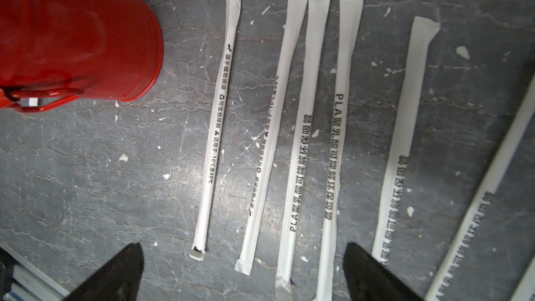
Query: Which way should you move, and how far in each direction, so you point directly at the red can near (x=59, y=36)?
Result: left 10.2 cm / up 8.2 cm
Query: How far forward must the end effector still travel before its fingertips draw level with the red can near (x=59, y=36)?
Result: approximately 5.9 cm
